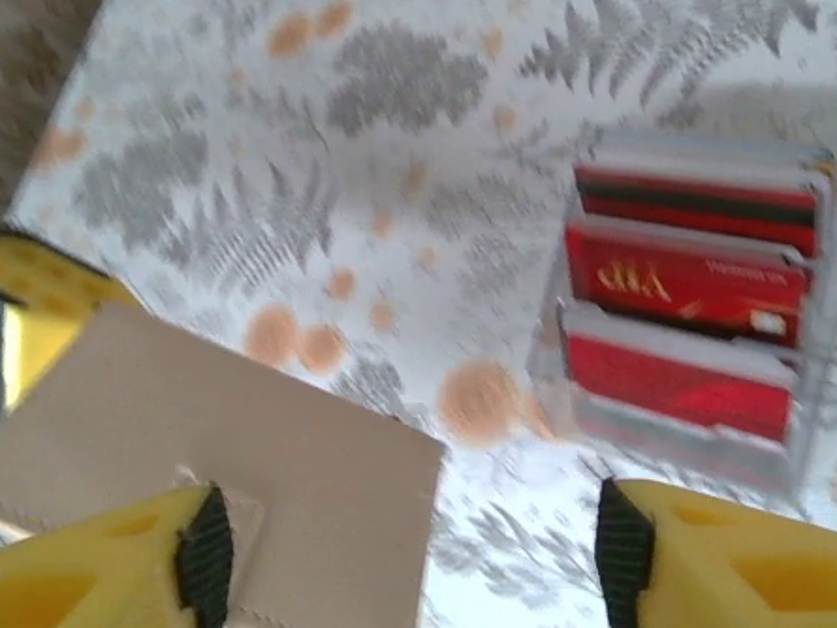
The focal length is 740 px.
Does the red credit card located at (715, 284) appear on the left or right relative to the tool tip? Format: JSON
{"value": "right"}
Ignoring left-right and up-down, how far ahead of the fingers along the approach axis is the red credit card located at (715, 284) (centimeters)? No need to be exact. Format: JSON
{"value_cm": 17}
